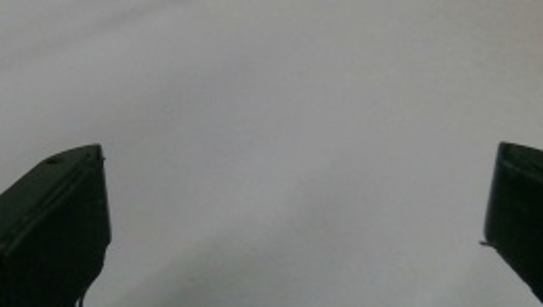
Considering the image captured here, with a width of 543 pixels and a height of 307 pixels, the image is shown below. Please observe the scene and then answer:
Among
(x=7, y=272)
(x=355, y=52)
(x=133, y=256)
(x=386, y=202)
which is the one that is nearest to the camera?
(x=7, y=272)

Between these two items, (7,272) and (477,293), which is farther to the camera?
(477,293)

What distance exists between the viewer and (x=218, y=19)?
0.209m

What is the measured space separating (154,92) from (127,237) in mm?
63

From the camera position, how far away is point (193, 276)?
0.137 meters

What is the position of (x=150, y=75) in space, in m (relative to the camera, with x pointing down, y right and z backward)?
(-0.032, -0.050, -0.183)

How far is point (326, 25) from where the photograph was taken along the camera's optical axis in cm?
21.5

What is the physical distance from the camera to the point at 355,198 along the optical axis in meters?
0.161

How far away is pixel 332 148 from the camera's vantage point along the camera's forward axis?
17.2 centimetres

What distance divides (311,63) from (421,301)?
0.107 meters

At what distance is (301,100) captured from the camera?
18.5 cm

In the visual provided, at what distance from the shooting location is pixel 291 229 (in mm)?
151

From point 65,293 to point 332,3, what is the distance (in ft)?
0.634

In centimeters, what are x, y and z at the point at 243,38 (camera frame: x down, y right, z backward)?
(-5.2, -1.3, -20.3)

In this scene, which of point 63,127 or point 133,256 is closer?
point 133,256

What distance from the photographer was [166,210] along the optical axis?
5.84 inches

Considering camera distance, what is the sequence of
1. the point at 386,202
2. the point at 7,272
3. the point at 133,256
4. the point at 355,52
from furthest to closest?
the point at 355,52
the point at 386,202
the point at 133,256
the point at 7,272

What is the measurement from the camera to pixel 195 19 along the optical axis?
0.679ft

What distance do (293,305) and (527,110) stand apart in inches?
5.36

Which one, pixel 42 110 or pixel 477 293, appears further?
pixel 42 110

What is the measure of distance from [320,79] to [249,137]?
0.045 metres

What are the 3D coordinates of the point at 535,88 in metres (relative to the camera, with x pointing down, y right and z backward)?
(-0.030, 0.118, -0.206)
